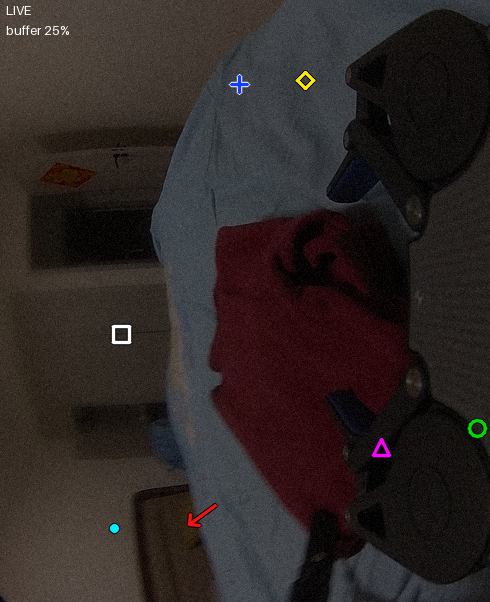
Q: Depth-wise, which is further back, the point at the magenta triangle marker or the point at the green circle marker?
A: the point at the magenta triangle marker
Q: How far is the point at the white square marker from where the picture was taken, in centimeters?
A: 285 cm
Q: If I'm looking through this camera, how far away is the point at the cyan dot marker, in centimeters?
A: 175 cm
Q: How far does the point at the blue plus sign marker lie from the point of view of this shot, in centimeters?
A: 30 cm
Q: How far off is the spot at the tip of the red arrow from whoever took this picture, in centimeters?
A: 157 cm
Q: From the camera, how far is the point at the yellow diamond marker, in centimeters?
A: 17 cm
